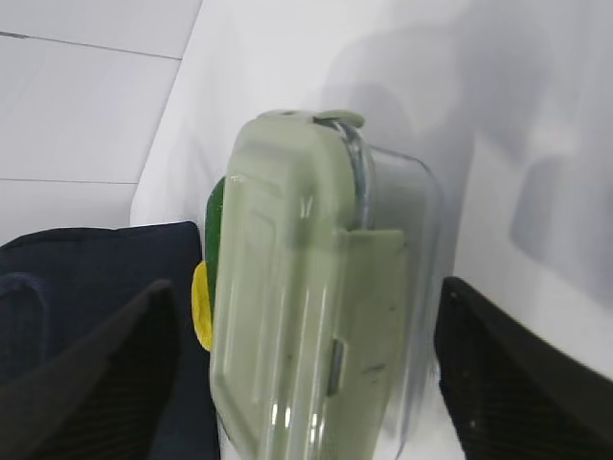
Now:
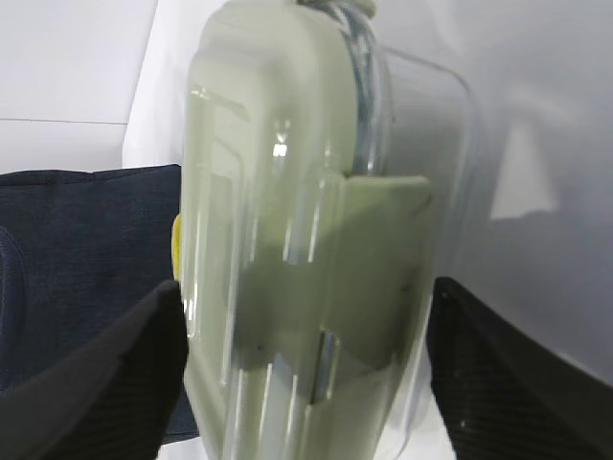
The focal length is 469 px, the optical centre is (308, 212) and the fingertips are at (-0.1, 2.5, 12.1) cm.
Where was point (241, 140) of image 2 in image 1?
[275, 210]
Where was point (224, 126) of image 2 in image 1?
[259, 202]
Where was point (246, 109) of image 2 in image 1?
[280, 190]
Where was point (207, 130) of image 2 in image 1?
[243, 205]
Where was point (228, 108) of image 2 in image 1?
[262, 190]
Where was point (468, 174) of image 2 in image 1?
[433, 229]
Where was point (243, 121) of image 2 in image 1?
[276, 198]
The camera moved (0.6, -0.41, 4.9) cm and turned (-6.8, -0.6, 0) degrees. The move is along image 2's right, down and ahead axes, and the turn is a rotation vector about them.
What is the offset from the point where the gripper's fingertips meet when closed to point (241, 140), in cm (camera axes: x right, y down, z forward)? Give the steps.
Same point in image 1: (275, 210)
Lens distortion: small
With the camera's turn undone = (275, 210) rotated by (6.8, 0.6, 0) degrees = (280, 154)
Parallax in x = 280 − 241 = 39 px
Pixels from centre = 280 − 308 = -28 px
Depth = (focal length × move right − pixels from centre × move ahead) / parallax = (469 × 0.6 − (-28) × 4.9) / 39 = (281.4 − (-137.2)) / 39 = 418.6 / 39 = 10.7 cm
Right of the camera = (x − centre x) × depth / focal length = (241 − 308) × 10.7 / 469 = -1.5 cm
Down from the camera = (y − centre y) × depth / focal length = (140 − 212) × 10.7 / 469 = -1.6 cm
From the fingertips = (right, down, depth) − fingertips = (-1.5, -1.6, 10.7) − (-0.1, 2.5, 12.1) = (-1.4, -4.1, -1.4) cm
Between the fingers? no
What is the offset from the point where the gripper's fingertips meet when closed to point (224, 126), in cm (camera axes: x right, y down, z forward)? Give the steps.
Same point in image 1: (259, 202)
Lens distortion: small
With the camera's turn undone = (259, 202) rotated by (6.8, 0.6, 0) degrees = (264, 146)
Parallax in x = 264 − 224 = 40 px
Pixels from centre = 264 − 308 = -44 px
Depth = (focal length × move right − pixels from centre × move ahead) / parallax = (469 × 0.6 − (-44) × 4.9) / 40 = (281.4 − (-215.6)) / 40 = 497 / 40 = 12.4 cm
Right of the camera = (x − centre x) × depth / focal length = (224 − 308) × 12.4 / 469 = -2.2 cm
Down from the camera = (y − centre y) × depth / focal length = (126 − 212) × 12.4 / 469 = -2.3 cm
From the fingertips = (right, down, depth) − fingertips = (-2.2, -2.3, 12.4) − (-0.1, 2.5, 12.1) = (-2.1, -4.8, 0.3) cm
Between the fingers? no
